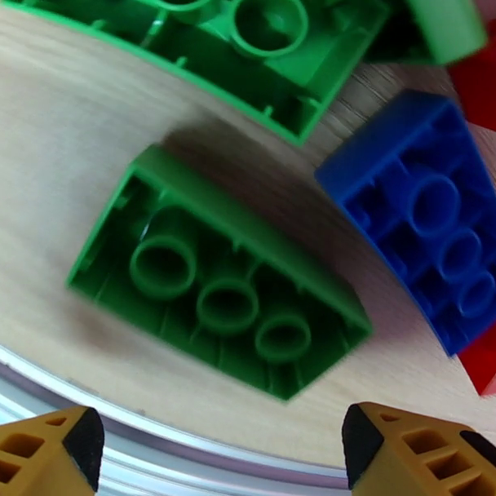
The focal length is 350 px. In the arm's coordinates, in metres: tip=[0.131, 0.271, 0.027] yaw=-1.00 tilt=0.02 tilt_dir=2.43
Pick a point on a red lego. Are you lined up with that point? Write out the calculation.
Red lego: at (493, 362)
Going straight down, the gripper lands at: (227, 369)
Offset right in the image ≈ 0.082 m
Offset up in the image ≈ 0.021 m
Image right, in the arm's axes = (cos(yaw), sin(yaw)) = (cos(-1.00), sin(-1.00)) = (0.540, -0.841)
Image up, in the arm's axes = (-sin(yaw), cos(yaw)) = (0.841, 0.540)
Move = offset right × image right + offset up × image up = 0.082 × (0.540, -0.841) + 0.021 × (0.841, 0.540) = (0.062, -0.058) m
Target = tip + move = (0.131, 0.271) + (0.062, -0.058) = (0.193, 0.213) m
Distance to move = √(0.062² + (-0.058)²) = 0.085 m
Lined up (within 0.02 m)? 0.085 ≥ 0.02, so no
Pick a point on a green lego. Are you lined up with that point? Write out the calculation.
Green lego: at (237, 295)
Going straight down, the gripper lands at: (227, 369)
Offset right in the image ≈ 0.002 m
Offset up in the image ≈ 0.042 m
Image right, in the arm's axes = (cos(yaw), sin(yaw)) = (cos(-1.00), sin(-1.00)) = (0.540, -0.841)
Image up, in the arm's axes = (-sin(yaw), cos(yaw)) = (0.841, 0.540)
Move = offset right × image right + offset up × image up = 0.002 × (0.540, -0.841) + 0.042 × (0.841, 0.540) = (0.036, 0.021) m
Target = tip + move = (0.131, 0.271) + (0.036, 0.021) = (0.167, 0.292) m
Distance to move = √(0.036² + 0.021²) = 0.042 m
Lined up (within 0.02 m)? 0.042 ≥ 0.02, so no
